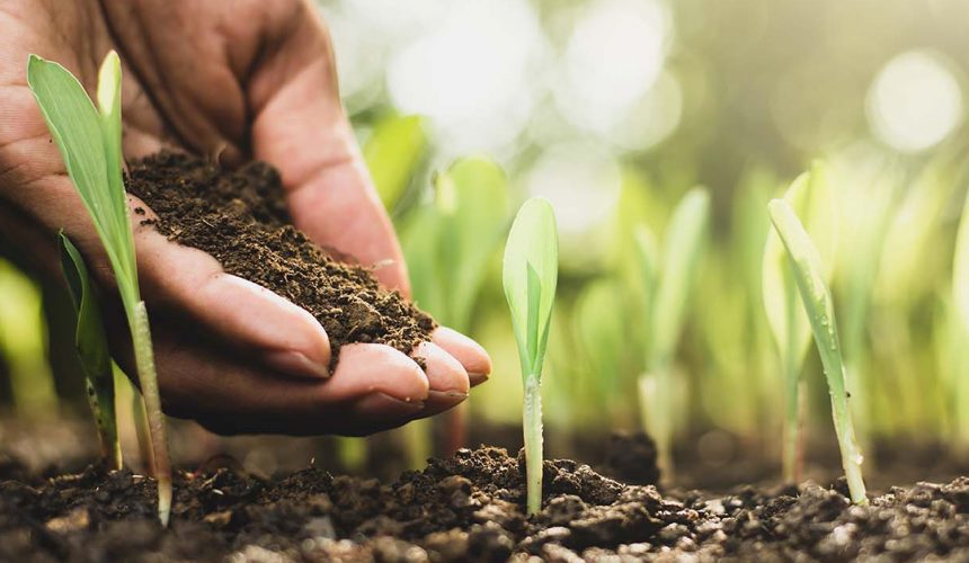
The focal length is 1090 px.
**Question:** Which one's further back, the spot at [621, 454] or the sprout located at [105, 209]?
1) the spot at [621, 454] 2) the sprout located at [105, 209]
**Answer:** 1

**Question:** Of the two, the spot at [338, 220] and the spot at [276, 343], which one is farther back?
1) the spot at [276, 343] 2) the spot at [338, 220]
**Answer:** 2

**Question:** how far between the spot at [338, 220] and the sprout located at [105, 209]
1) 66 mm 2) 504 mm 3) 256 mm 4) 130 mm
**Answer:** 4

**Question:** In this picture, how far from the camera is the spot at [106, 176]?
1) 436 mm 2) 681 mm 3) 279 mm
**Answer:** 3

